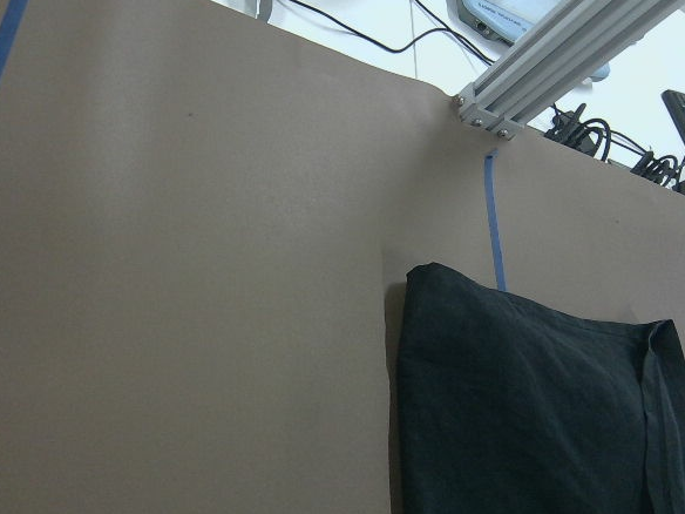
Is the spot at (475, 0) or is the spot at (502, 155) the farther one from the camera? Answer: the spot at (475, 0)
Checking: how far is the spot at (230, 13) from my camera right now? No need to be exact. Answer: 0.44 m
Please give distance of the spot at (45, 292) from the spot at (276, 491). No need to be exact. Answer: 0.17 m
Report the depth difference of the spot at (575, 68) with respect to the spot at (197, 204). No need to be exact. Answer: 0.10 m
